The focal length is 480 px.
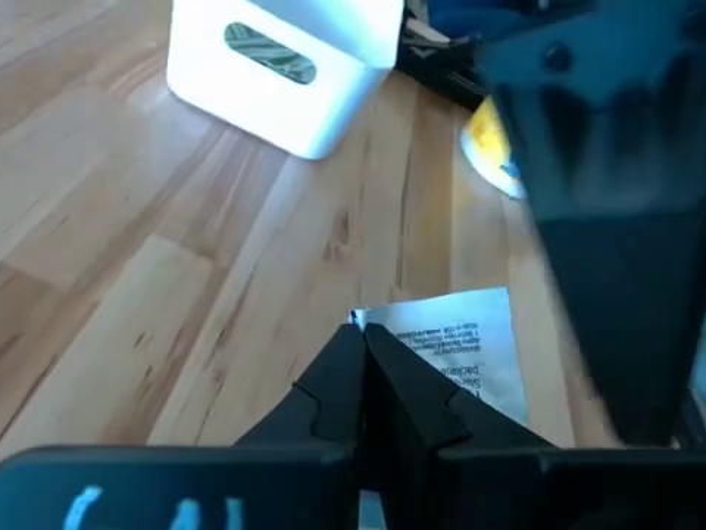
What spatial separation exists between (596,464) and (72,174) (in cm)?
26.3

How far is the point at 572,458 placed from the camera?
3.7 cm

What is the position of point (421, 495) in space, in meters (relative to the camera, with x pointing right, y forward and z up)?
(0.009, 0.066, -0.032)

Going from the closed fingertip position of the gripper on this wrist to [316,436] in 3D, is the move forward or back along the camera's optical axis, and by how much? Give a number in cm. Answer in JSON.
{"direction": "back", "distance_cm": 5.0}

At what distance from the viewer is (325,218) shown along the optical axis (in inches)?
12.05

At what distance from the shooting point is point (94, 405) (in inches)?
6.88

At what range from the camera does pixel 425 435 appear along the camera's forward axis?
6.3 centimetres

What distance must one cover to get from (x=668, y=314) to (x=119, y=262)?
0.689ft

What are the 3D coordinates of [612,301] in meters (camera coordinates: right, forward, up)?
(0.050, 0.094, -0.007)

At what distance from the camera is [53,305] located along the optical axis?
0.624 ft

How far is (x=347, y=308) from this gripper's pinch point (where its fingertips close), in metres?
0.158

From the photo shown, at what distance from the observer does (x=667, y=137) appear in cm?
9.5

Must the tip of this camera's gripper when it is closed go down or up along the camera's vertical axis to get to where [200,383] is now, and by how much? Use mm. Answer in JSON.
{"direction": "down", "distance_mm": 31}

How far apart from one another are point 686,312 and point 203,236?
0.701 feet

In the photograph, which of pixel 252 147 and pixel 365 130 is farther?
pixel 365 130

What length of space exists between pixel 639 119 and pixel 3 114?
282mm

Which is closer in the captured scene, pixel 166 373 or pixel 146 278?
pixel 166 373

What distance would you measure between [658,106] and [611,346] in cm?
4.8

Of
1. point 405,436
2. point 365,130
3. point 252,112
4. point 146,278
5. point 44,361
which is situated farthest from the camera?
point 365,130

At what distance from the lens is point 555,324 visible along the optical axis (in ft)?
1.151

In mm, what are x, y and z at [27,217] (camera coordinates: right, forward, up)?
(-150, 208, 22)

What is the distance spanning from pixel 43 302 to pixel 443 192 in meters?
0.298

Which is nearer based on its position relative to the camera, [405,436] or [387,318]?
[405,436]

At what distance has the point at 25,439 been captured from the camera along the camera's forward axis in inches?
6.20

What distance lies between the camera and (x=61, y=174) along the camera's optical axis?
0.231 m

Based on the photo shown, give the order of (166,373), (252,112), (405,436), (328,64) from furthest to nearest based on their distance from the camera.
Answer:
(252,112) → (328,64) → (166,373) → (405,436)

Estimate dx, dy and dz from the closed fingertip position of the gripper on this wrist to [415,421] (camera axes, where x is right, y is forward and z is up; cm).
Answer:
(0.5, -4.3, -0.2)
